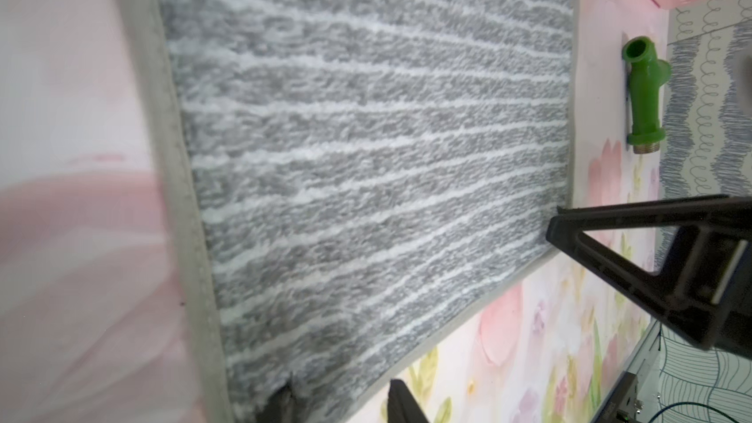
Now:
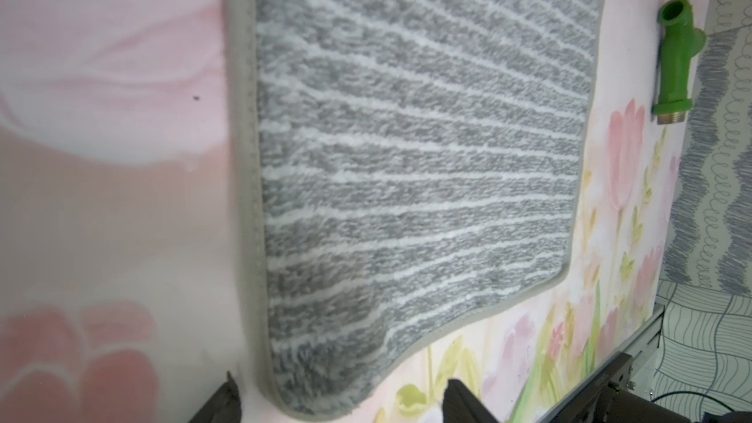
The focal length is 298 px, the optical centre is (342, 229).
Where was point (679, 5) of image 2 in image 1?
[642, 43]
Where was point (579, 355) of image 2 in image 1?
[585, 397]
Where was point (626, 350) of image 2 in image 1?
[629, 368]
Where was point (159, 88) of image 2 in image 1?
[125, 380]
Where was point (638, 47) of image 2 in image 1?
[607, 90]
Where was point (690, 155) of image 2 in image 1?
[669, 160]
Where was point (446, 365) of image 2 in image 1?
out of view
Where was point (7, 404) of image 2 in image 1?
out of view
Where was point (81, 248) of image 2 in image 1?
out of view
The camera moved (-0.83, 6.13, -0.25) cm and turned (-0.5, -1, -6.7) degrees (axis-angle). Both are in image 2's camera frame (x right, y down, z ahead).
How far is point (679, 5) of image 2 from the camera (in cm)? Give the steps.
Match in image 1: (642, 43)
Lens distortion: small, but non-square pixels can throw off triangulation
Depth by eye ~ 27.5 cm
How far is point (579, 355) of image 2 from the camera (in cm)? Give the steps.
Match in image 1: (585, 397)
Lens distortion: small, but non-square pixels can throw off triangulation
Depth by eye ~ 28.8 cm
